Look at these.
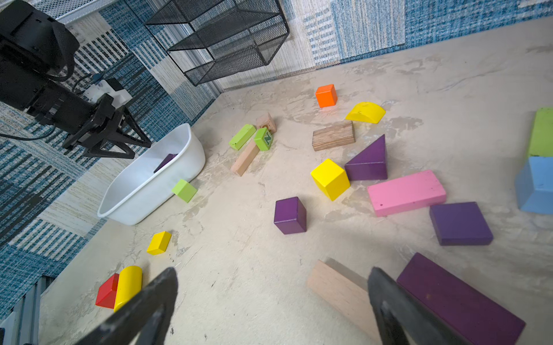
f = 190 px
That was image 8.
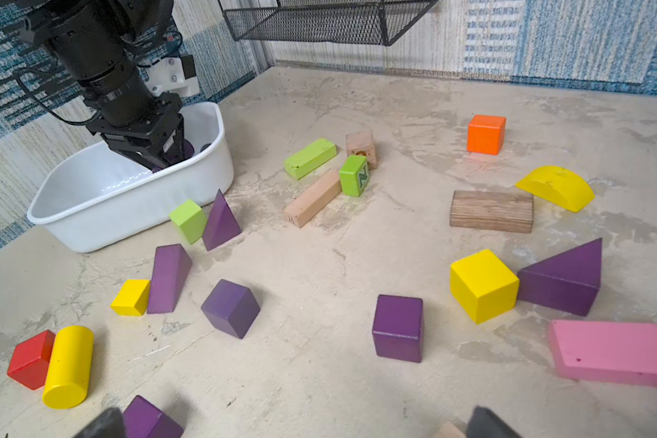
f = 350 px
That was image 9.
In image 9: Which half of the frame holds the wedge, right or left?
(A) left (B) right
A
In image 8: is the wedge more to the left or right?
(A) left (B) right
B
